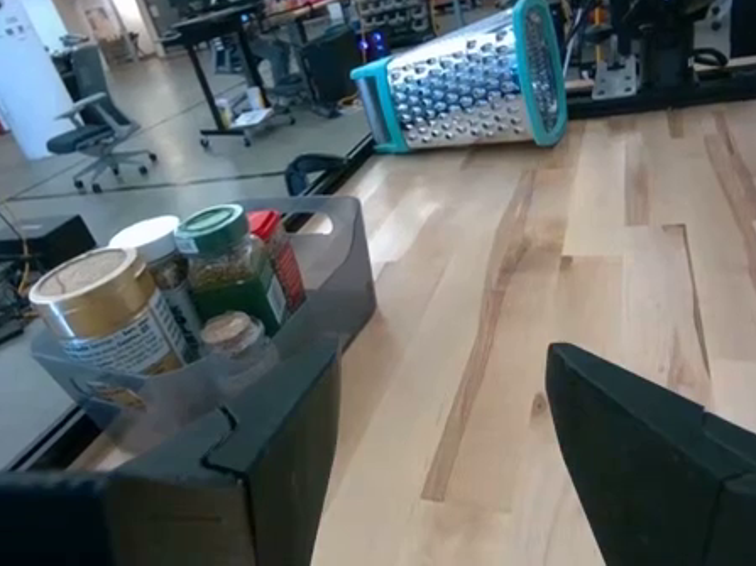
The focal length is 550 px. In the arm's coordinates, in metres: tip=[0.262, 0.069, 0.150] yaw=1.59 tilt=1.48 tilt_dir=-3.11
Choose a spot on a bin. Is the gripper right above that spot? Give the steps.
Bin: pixel (344, 276)
Spot straight below the gripper: below the image
Offset right in the image ≈ -0.064 m
Offset up in the image ≈ 0.237 m
Image right, in the arm's axes = (cos(yaw), sin(yaw)) = (cos(1.59), sin(1.59)) = (-0.019, 1.000)
Image up, in the arm's axes = (-sin(yaw), cos(yaw)) = (-1.000, -0.019)
Move = offset right × image right + offset up × image up = -0.064 × (-0.019, 1.000) + 0.237 × (-1.000, -0.019) = (-0.236, -0.069) m
Goal = tip + move = (0.262, 0.069) + (-0.236, -0.069) = (0.026, 0.000) m
Distance to move = √((-0.236)² + (-0.069)²) = 0.246 m
Lined up (within 0.02 m)? 0.246 ≥ 0.02, so no
